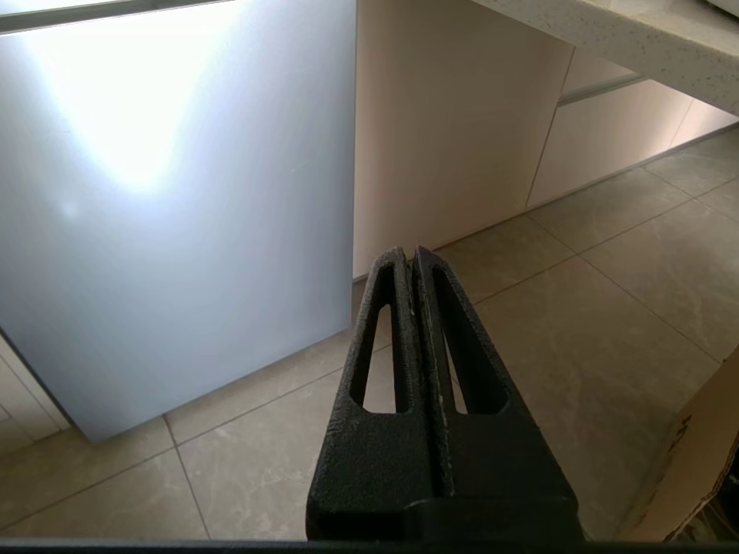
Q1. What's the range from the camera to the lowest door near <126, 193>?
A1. 28.1 inches

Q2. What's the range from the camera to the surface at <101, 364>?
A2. 34.7 inches

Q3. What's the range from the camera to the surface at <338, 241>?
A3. 39.8 inches

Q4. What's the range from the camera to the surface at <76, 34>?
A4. 22.4 inches

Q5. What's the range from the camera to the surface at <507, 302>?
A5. 52.8 inches

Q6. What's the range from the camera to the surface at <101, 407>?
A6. 37.4 inches

